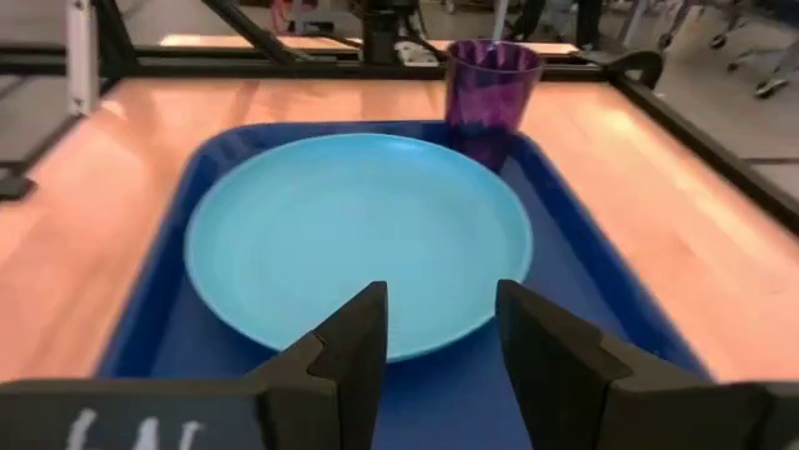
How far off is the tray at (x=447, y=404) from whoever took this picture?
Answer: 23.6 cm
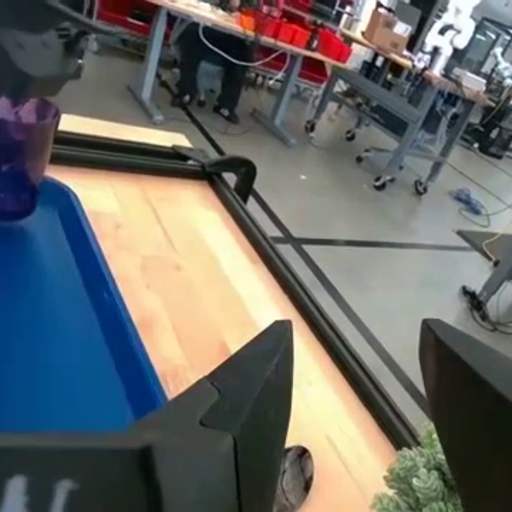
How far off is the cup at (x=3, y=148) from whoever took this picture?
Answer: 41.2 cm
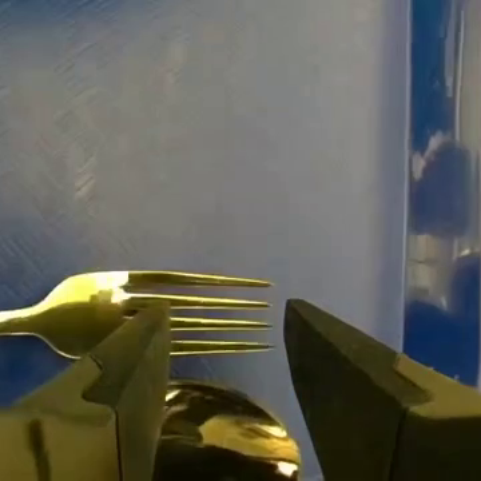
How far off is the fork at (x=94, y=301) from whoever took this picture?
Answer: 10.9 cm
